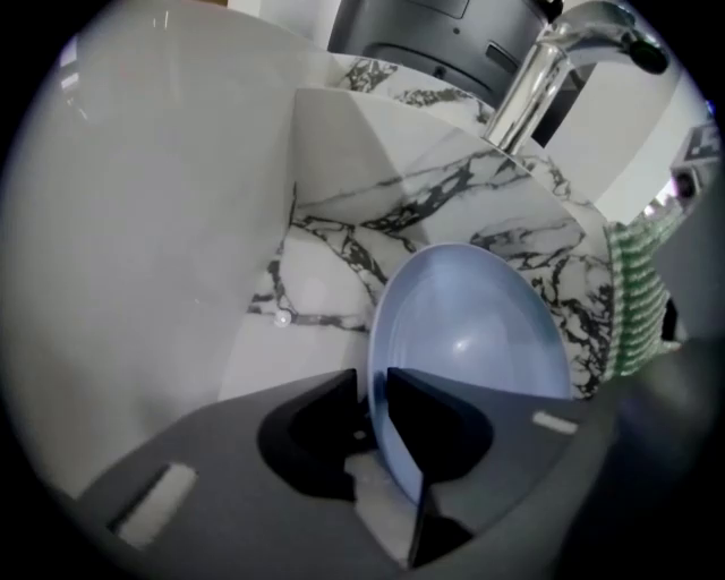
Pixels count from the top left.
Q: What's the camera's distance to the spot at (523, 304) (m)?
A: About 0.150m.
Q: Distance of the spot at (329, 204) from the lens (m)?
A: It's 0.173m away.
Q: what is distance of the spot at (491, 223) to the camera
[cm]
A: That's 16.6cm.
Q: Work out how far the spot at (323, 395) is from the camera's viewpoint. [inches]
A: Roughly 2.6in.
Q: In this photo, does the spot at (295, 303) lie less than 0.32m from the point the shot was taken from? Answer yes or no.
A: yes
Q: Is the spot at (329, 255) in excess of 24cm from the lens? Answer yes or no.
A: no
